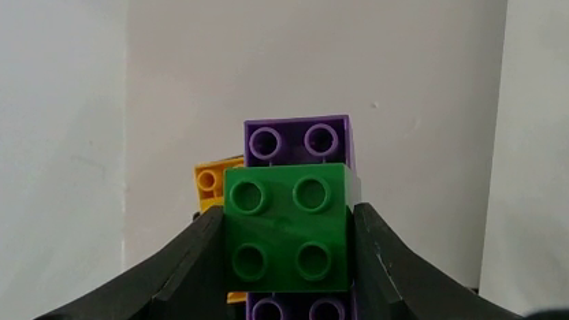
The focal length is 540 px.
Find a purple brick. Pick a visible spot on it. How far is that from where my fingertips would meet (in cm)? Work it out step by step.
Where the fingertips would meet: pixel (292, 213), depth ≈ 14.9 cm
Purple brick: pixel (311, 140), depth ≈ 15.5 cm
Forward = object depth − fingertip depth = 15.5 − 14.9 = 0.6 cm
Right of the fingertips ≈ 0.5 cm
Down from the fingertips ≈ -2.0 cm
Straight-line distance = √(forward² + right² + down²) = √(0.6² + 0.5² + (-2.0)²) = 2.1 cm
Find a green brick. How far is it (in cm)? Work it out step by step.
Location: (286, 214)
Opposite edges: (288, 166), (288, 291)
Apparent span = 291 − 166 = 125 px
Real span ≈ 3.1 cm
Distance = focal length × real span / apparent span = 540 × 3.1 / 125 = 13.4 cm
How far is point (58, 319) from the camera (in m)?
0.073
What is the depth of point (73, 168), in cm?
86.4
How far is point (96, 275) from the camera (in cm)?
88.5
